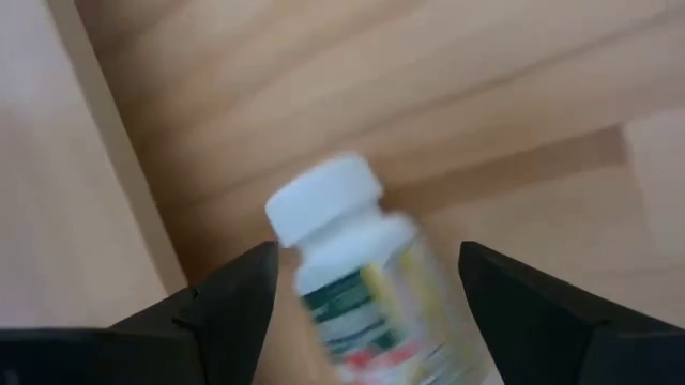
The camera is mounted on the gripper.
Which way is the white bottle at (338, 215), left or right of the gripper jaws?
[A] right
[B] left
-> B
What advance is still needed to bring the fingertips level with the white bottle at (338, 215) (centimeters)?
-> 0.6 centimeters.
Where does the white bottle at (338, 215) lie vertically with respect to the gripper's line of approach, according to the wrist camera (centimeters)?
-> 1.1 centimeters up.
